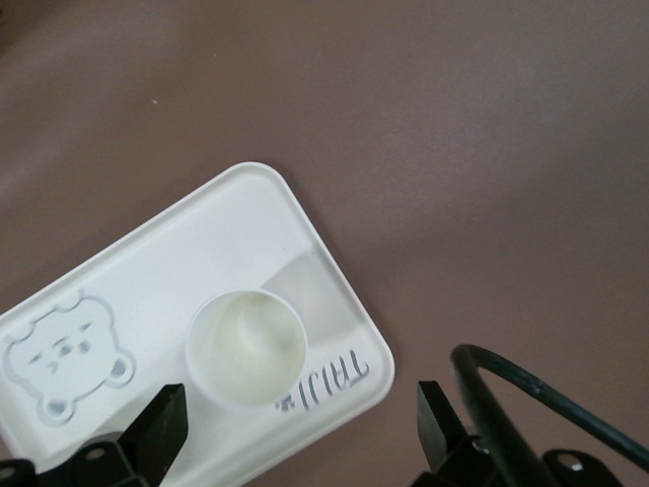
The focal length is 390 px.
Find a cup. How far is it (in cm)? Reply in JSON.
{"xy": [246, 335], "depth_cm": 32.4}
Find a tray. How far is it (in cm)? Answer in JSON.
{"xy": [91, 347], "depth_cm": 33.0}
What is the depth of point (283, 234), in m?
0.321
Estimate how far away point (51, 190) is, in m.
0.334
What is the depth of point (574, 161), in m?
0.317
